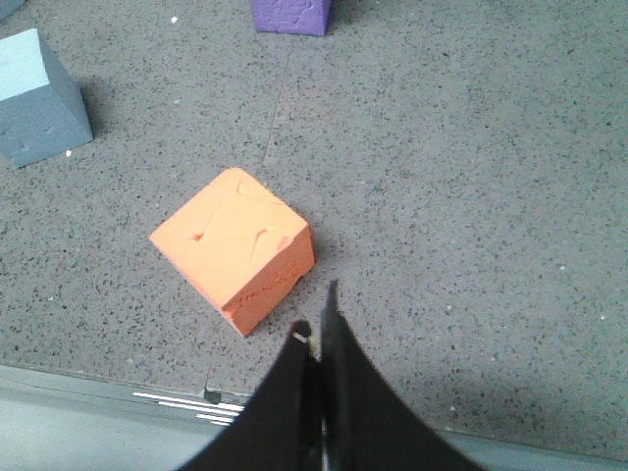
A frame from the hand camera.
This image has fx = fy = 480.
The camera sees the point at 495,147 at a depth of 13 in.
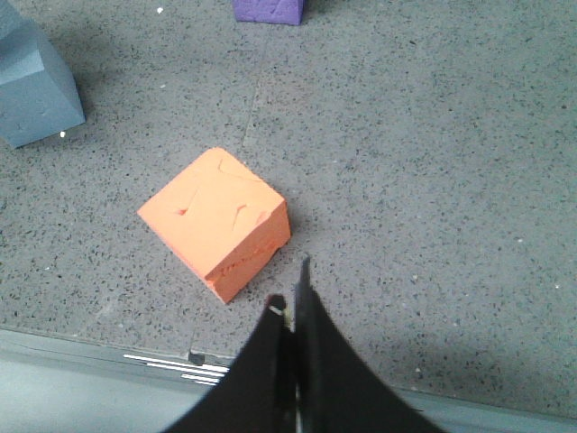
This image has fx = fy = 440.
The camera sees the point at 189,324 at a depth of 11 in.
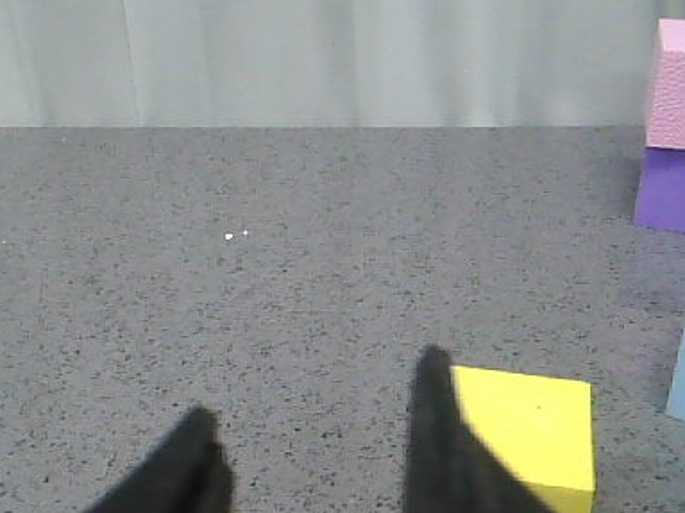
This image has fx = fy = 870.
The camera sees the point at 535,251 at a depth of 22 in.
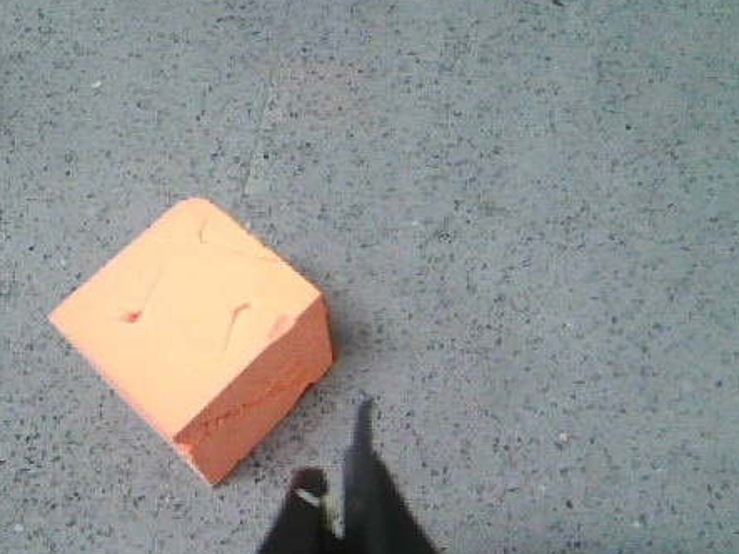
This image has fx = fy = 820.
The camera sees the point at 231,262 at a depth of 10 in.
